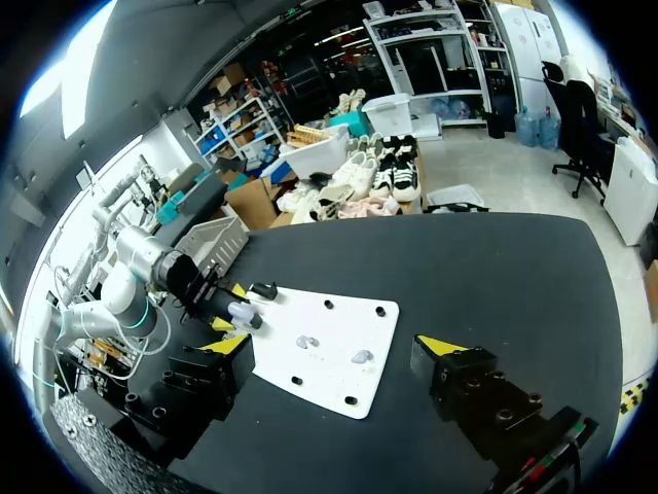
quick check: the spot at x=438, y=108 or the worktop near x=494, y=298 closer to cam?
worktop near x=494, y=298

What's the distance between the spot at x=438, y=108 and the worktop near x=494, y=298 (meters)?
3.00

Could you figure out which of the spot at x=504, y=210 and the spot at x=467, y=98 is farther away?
spot at x=467, y=98

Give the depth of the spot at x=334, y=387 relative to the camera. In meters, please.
0.23

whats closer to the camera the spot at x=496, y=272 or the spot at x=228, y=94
spot at x=496, y=272

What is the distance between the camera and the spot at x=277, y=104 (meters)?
2.76

